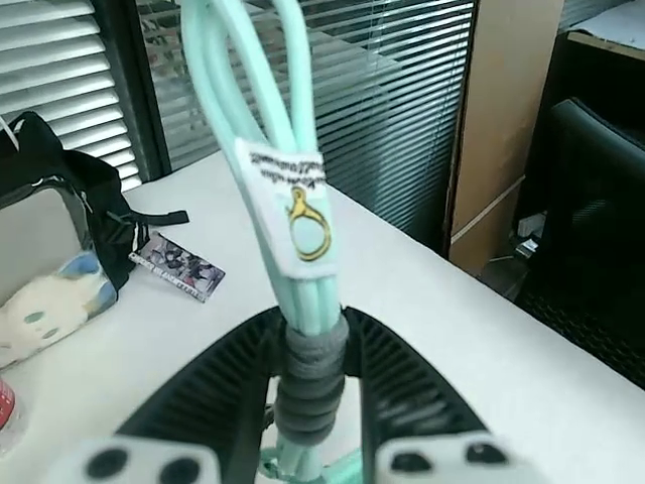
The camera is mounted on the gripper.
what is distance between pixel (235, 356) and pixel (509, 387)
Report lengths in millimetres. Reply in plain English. The distance from pixel (235, 356) to pixel (509, 387) is 416 millimetres.
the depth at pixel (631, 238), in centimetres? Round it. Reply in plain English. The range from the camera to pixel (631, 238) is 50 centimetres.
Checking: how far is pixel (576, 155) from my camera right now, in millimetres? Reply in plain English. The estimated depth of pixel (576, 155) from the camera is 496 millimetres.
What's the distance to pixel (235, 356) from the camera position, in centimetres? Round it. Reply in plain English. Pixel (235, 356) has a depth from the camera of 11 centimetres.
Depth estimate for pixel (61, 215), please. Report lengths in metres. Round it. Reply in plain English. Pixel (61, 215) lies at roughly 0.41 metres from the camera.
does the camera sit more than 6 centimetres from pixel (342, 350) Yes
